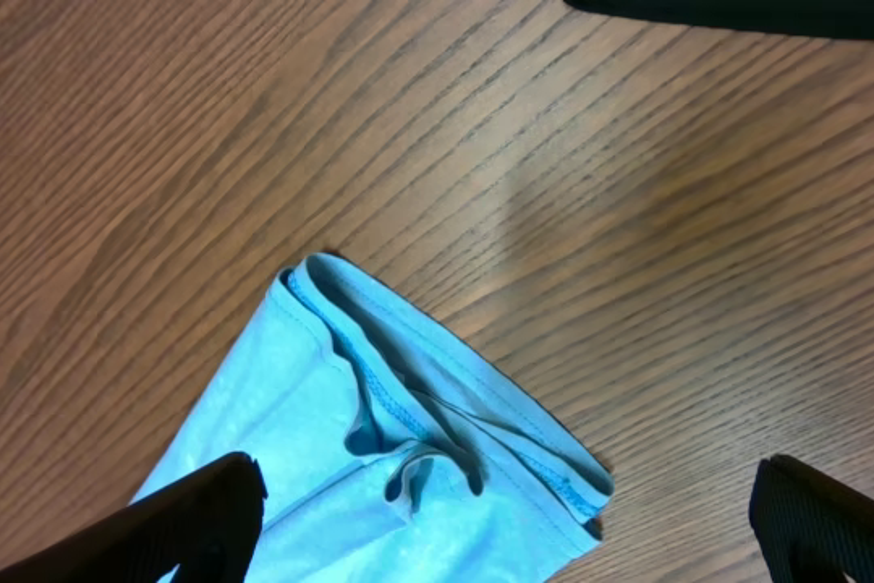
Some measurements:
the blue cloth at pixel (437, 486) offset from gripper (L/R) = left by 3.3 cm
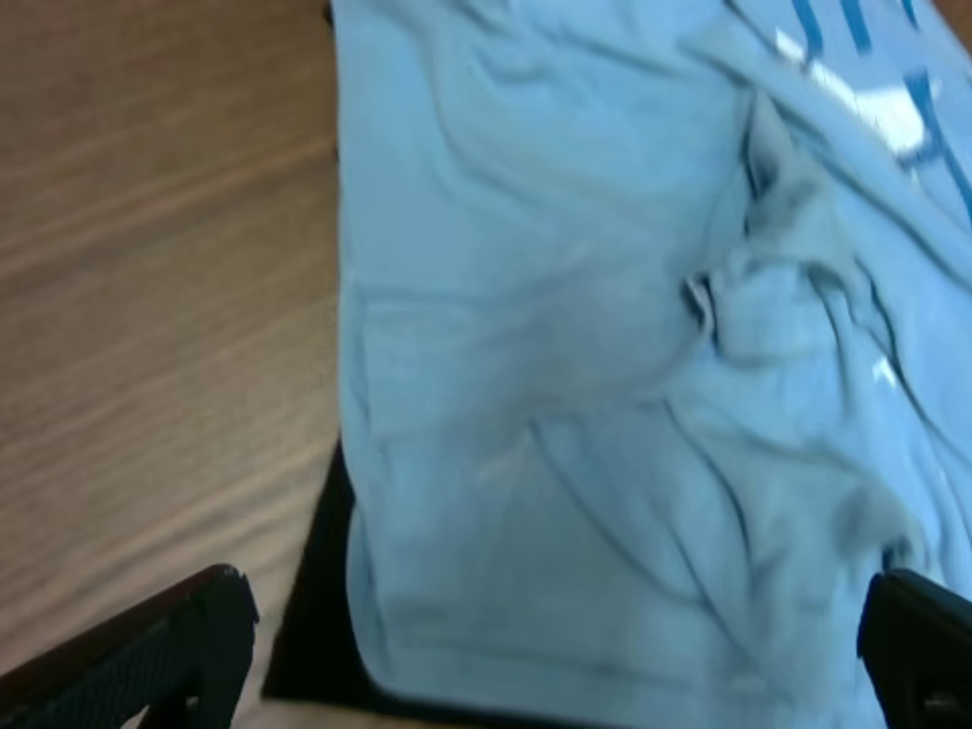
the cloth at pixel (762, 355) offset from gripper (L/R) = right by 5.7 cm
